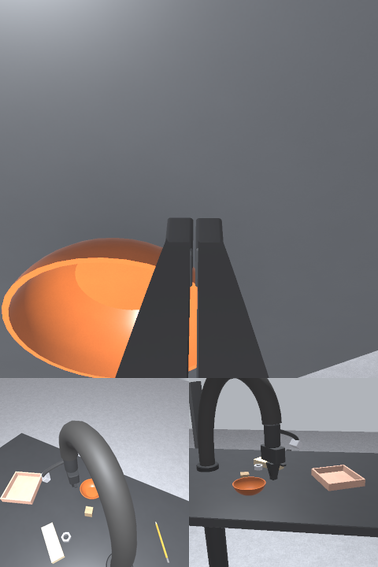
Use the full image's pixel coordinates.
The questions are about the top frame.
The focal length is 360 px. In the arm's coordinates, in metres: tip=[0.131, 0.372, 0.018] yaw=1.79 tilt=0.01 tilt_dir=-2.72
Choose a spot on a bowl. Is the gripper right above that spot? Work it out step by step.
Bowl: pixel (86, 305)
Spot straight below the gripper: (195, 171)
Offset right in the image ≈ -0.065 m
Offset up in the image ≈ -0.094 m
Image right, in the arm's axes = (cos(yaw), sin(yaw)) = (cos(1.79), sin(1.79)) = (-0.217, 0.976)
Image up, in the arm's axes = (-sin(yaw), cos(yaw)) = (-0.976, -0.217)
Move = offset right · image right + offset up · image up = -0.065 · (-0.217, 0.976) + (-0.094) · (-0.976, -0.217) = (0.106, -0.043) m
New position = tip + move = (0.131, 0.372) + (0.106, -0.043) = (0.237, 0.329) m
Distance to move = √(0.106² + (-0.043)²) = 0.114 m
Lined up (within 0.02 m)? 0.114 ≥ 0.02, so no
